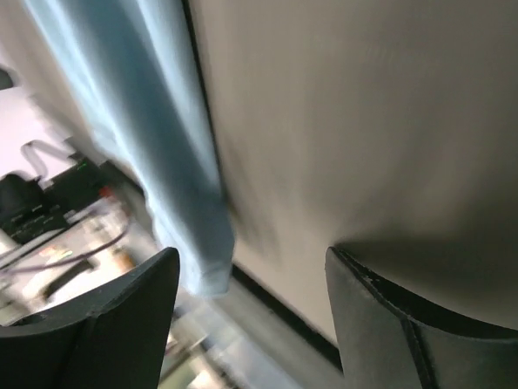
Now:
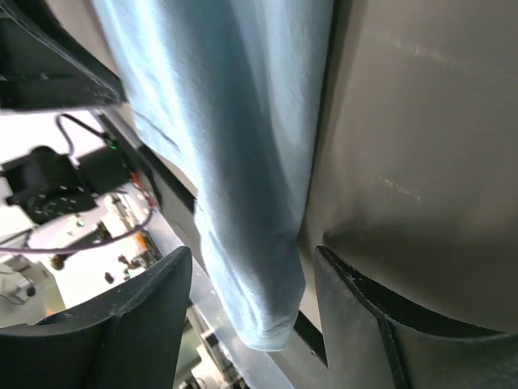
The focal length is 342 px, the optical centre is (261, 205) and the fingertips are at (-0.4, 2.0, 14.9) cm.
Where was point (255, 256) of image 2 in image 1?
[189, 218]
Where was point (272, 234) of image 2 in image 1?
[200, 196]
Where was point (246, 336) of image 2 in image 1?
[195, 285]
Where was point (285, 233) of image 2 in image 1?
[208, 194]
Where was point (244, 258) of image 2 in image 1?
[181, 222]
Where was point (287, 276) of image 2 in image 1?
[217, 227]
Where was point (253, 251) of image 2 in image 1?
[187, 214]
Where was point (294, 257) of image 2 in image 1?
[221, 212]
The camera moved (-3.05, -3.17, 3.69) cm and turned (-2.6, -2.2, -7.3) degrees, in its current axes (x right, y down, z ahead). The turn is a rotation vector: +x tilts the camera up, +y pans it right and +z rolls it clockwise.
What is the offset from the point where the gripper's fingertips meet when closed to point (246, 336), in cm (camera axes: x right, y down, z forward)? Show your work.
In image 1: (195, 285)
Lens distortion: small
Corrected for the turn = (195, 285) rotated by (2.6, 2.2, 7.3) degrees = (201, 260)
Disparity in y = 260 - 336 = -76 px
Pixels from centre = 260 - 205 = 55 px
Depth = (focal length * move down - pixels from centre * move ahead) / disparity = (342 * (-3.17) - 55 * 3.69) / (-76) = (-1084.14 - 202.95) / (-76) = -1287.09 / (-76) = 16.9 cm
Right of the camera = (x - centre x) * depth / focal length = (246 - 261) * 16.9 / 342 = -0.7 cm
Down from the camera = (y - centre y) * depth / focal length = (336 - 205) * 16.9 / 342 = 6.5 cm
Offset = (right, down, depth) - fingertips = (-0.7, 6.5, 16.9) - (-0.4, 2.0, 14.9) = (-0.3, 4.5, 2.0) cm
Would closing now pinch that exact spot? no
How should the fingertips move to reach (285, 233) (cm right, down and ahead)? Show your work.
In image 1: (208, 194)
Lens distortion: small
Corrected for the turn = (208, 194) rotated by (2.6, 2.2, 7.3) degrees = (224, 173)
Disparity in x = 224 - 285 = -61 px
Pixels from centre = 224 - 261 = -37 px
Depth = (focal length * move right - pixels from centre * move ahead) / disparity = (342 * (-3.05) - (-37) * 3.69) / (-61) = (-1043.1 - (-136.53)) / (-61) = -906.57 / (-61) = 14.9 cm
Right of the camera = (x - centre x) * depth / focal length = (285 - 261) * 14.9 / 342 = 1.0 cm
Down from the camera = (y - centre y) * depth / focal length = (233 - 205) * 14.9 / 342 = 1.2 cm
Offset = (right, down, depth) - fingertips = (1.0, 1.2, 14.9) - (-0.4, 2.0, 14.9) = (1.4, -0.8, 0.0) cm
Would closing now pinch that exact spot? maybe
